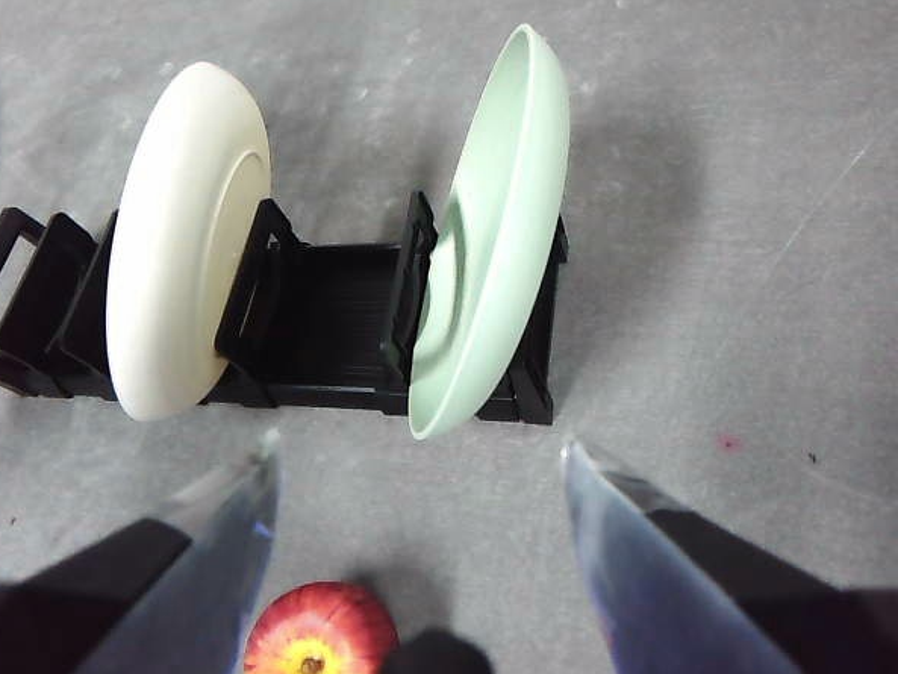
Query: Counting pixel columns from the left edge, does the plate at (199, 174) come after the middle column?
Result: No
Query: Which side border of the image, right or left, has more space between it and the plate at (199, 174)?
Result: Right
